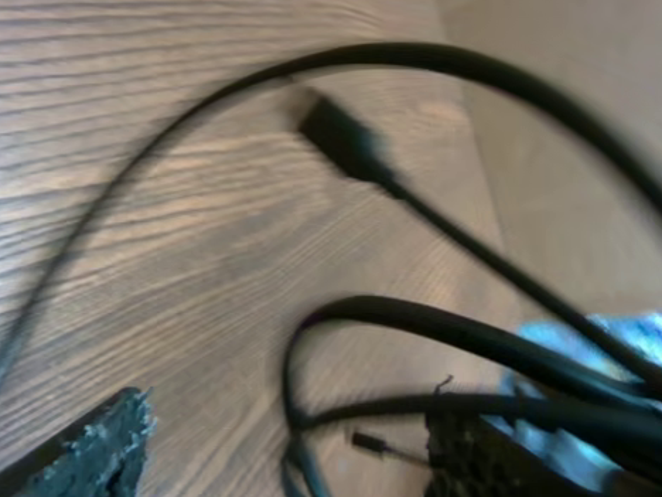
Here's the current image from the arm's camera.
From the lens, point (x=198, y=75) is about 0.299 m away.
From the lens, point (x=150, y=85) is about 0.265 m away.
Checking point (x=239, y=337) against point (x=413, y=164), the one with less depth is point (x=239, y=337).
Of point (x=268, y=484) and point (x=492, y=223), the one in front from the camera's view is point (x=268, y=484).
